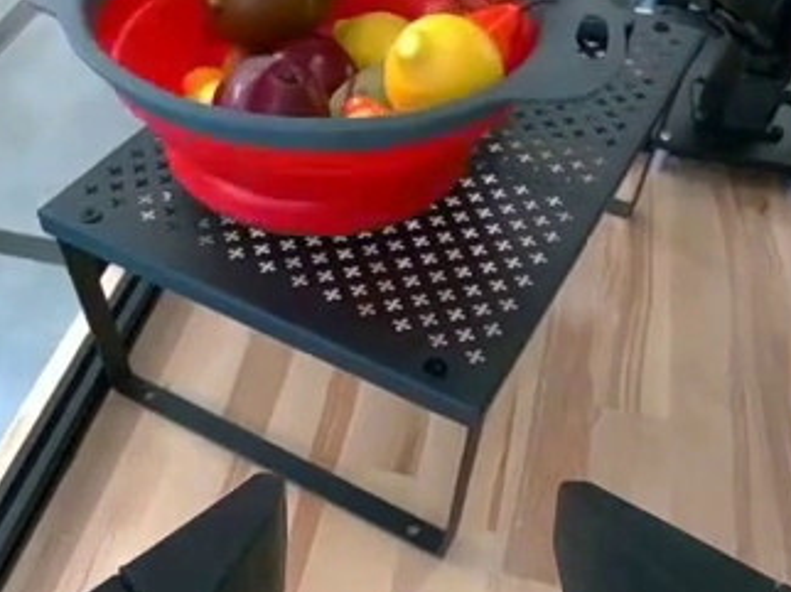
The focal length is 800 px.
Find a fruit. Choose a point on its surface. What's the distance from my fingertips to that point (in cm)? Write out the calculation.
Where the fingertips would meet: at (430, 530), depth: about 11.0 cm
Fruit: at (440, 62), depth: about 28.3 cm
Ahead = object depth - fingertip depth = 28.3 - 11.0 = 17.3 cm
Right of the fingertips: about 2.0 cm
Down from the fingertips: about -13.6 cm
Distance = sqrt(ahead^2 + right^2 + down^2) = sqrt(17.3^2 + 2.0^2 + (-13.6)^2) = 22.1 cm
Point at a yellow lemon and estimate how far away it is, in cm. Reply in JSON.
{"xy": [364, 35], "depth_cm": 36.9}
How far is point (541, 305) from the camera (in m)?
0.329
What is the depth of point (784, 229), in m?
0.566
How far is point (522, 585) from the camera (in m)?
0.399
